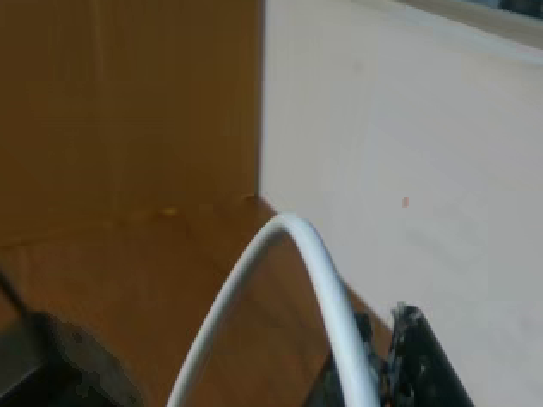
* **the spot at (342,208) camera range:** 70.7 centimeters.
* **measured depth of the spot at (134,158):** 81.3 centimeters.
* **nearer item, the spot at (330,40) vs the spot at (212,31):** The spot at (330,40).
* **the spot at (224,12) distance from viewpoint:** 76.3 centimeters.
* **measured depth of the spot at (396,203):** 59.9 centimeters.
* **the spot at (396,203) → the spot at (212,31) length:** 35.9 centimeters.
* **direct distance the spot at (425,205)–the spot at (224,12):** 40.0 centimeters.
* **distance camera to the spot at (425,205):** 55.2 centimeters.
